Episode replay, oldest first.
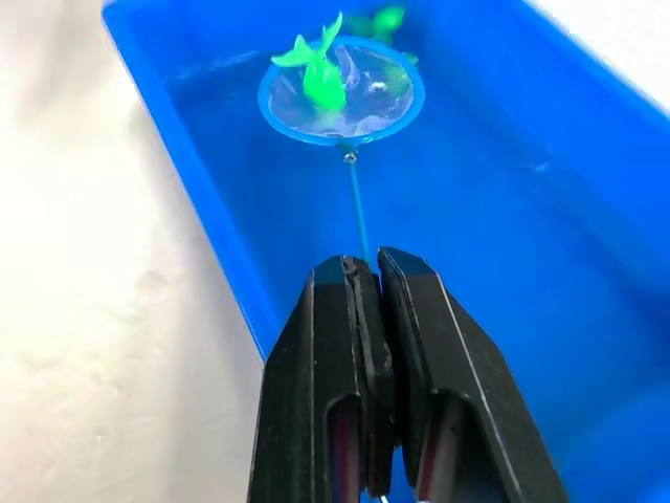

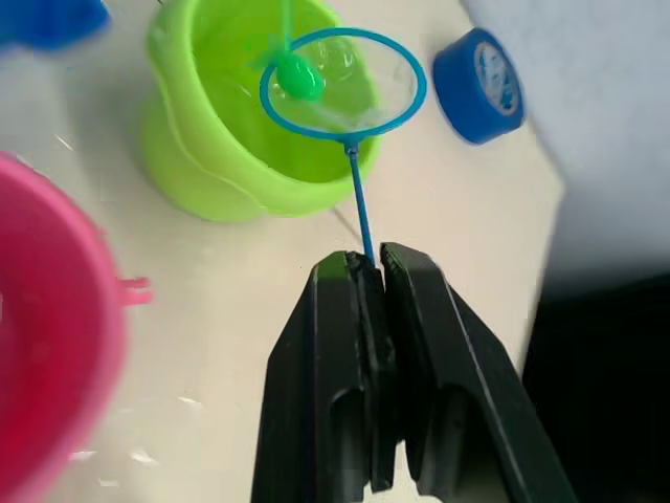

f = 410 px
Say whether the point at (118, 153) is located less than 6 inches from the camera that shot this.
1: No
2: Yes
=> 1
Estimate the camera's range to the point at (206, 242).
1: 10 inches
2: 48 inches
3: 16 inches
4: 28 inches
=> 1
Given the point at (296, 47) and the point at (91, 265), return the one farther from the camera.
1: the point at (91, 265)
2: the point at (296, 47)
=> 2
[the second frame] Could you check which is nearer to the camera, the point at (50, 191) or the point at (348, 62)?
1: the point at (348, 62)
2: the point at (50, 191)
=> 2
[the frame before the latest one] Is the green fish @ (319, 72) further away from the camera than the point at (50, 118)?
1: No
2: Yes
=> 1
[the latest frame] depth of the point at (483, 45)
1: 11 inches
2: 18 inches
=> 2
